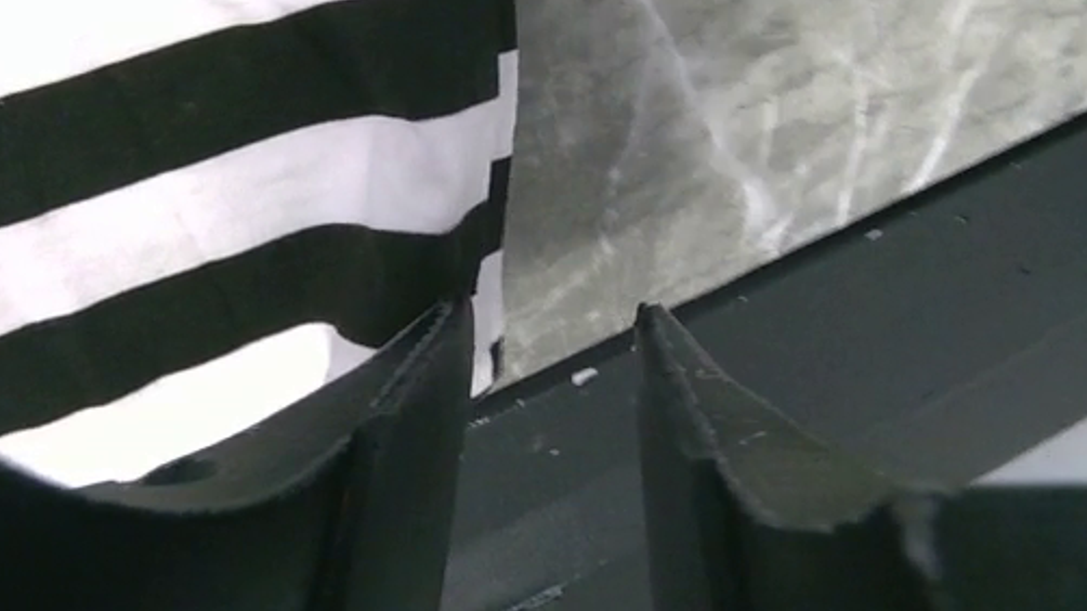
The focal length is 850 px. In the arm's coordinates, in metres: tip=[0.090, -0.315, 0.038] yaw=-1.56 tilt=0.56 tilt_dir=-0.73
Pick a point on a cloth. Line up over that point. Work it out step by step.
Cloth: at (206, 50)
Spot straight below the gripper: (503, 245)
Error right in the image: about -0.049 m
Error up in the image: about 0.046 m
Image right, in the arm's axes = (cos(yaw), sin(yaw)) = (cos(-1.56), sin(-1.56)) = (0.011, -1.000)
Image up, in the arm's axes = (-sin(yaw), cos(yaw)) = (1.000, 0.011)
Move = error right * image right + error up * image up = -0.049 * (0.011, -1.000) + 0.046 * (1.000, 0.011) = (0.045, 0.050) m
Target = tip + move = (0.090, -0.315) + (0.045, 0.050) = (0.135, -0.265) m
Length of the move = sqrt(0.045^2 + 0.050^2) = 0.067 m
Lined up already (within 0.02 m)? 0.067 >= 0.02, so no
